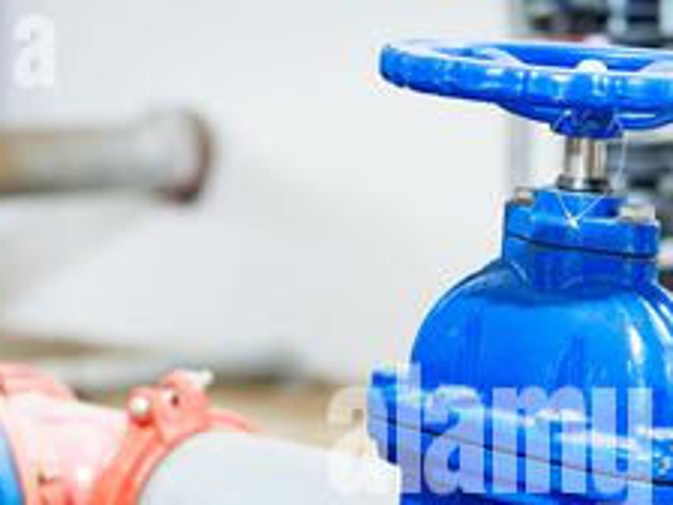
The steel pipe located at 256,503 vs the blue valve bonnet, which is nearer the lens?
The blue valve bonnet
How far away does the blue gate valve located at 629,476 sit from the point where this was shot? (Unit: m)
~2.27 m
